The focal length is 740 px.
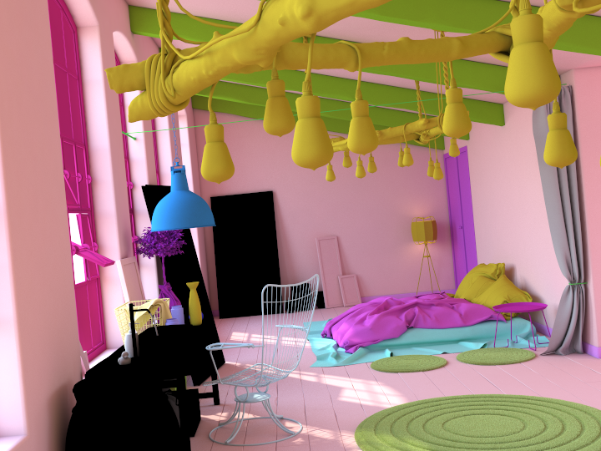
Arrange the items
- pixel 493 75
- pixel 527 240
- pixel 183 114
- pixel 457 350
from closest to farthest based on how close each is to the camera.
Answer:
pixel 493 75, pixel 457 350, pixel 527 240, pixel 183 114

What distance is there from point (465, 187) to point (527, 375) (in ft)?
18.5

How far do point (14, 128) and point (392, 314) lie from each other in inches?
242

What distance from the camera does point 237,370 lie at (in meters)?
8.52

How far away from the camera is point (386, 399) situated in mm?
6700

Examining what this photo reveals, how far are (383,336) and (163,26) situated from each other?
23.4 feet

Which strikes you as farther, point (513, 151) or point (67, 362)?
point (513, 151)

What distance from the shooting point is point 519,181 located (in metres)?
9.60

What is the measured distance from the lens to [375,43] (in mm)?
2470

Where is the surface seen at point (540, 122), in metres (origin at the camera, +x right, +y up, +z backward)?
(2.45, 1.06, -7.75)

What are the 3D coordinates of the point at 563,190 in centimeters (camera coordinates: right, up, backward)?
(267, 36, -773)

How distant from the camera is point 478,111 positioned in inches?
392

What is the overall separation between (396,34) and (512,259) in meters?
4.15

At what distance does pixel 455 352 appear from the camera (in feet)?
28.1

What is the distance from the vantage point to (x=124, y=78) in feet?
7.66

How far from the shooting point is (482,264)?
1094 cm

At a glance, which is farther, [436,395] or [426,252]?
[426,252]

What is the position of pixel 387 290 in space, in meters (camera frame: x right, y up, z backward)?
(1.59, -1.18, -13.66)

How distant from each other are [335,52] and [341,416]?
444cm

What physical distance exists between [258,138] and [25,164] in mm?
9572

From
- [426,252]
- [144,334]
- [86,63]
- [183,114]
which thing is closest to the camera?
[144,334]

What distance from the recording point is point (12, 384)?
12.4 ft

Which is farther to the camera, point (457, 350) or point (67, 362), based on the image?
point (457, 350)
